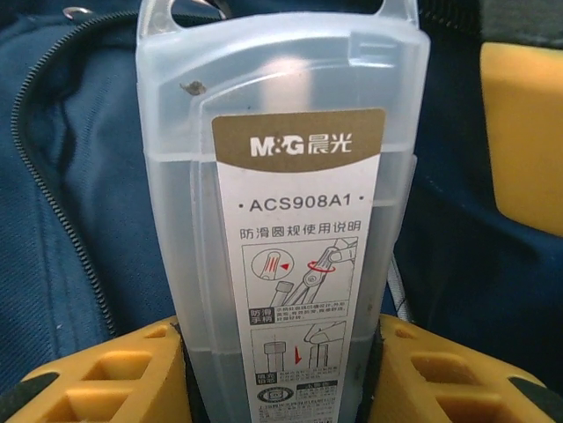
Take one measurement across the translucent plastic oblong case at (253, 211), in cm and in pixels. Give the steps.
Physical span ≈ 4.8 cm
Edges: (154, 211), (402, 211)
Span in pixels = 402 - 154 = 248 px
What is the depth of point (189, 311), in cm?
7.2
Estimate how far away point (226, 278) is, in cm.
6.9
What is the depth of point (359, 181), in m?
0.06
